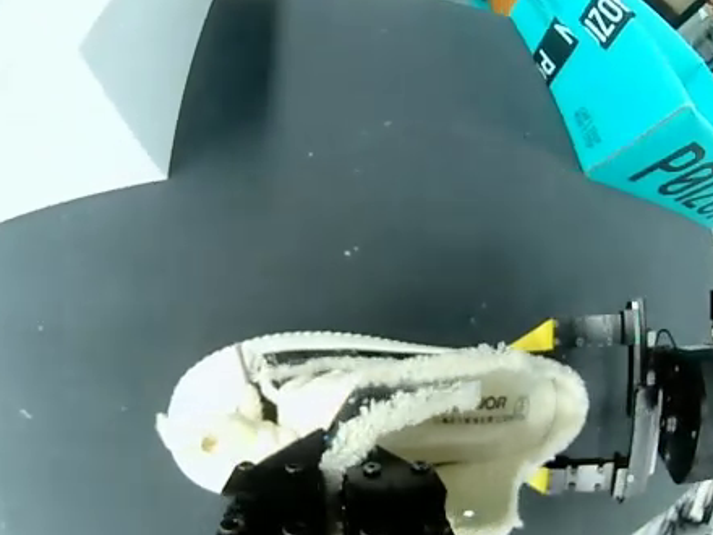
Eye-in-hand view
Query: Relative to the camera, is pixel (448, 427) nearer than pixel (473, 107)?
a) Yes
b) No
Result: a)
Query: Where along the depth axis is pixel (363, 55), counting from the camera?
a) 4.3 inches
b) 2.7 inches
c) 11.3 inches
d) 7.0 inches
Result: c)
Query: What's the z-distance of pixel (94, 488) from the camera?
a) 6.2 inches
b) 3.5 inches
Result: a)
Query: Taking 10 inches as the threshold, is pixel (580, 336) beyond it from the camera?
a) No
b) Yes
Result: a)
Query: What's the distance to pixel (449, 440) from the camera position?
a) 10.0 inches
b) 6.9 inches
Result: b)
